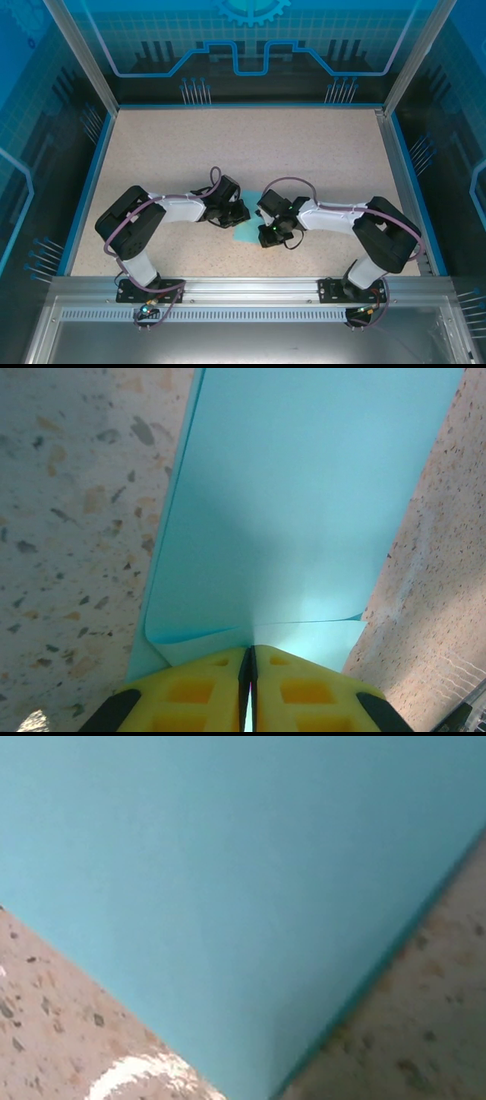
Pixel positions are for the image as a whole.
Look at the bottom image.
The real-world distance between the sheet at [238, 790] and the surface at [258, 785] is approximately 0.3 cm.
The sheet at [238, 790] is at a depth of 7.9 cm.
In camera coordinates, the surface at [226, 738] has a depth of 7.7 cm.
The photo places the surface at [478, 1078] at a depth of 7.7 cm.
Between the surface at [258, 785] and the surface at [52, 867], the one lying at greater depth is the surface at [52, 867].
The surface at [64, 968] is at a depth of 10.5 cm.
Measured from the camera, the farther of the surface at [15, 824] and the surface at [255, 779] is the surface at [15, 824].
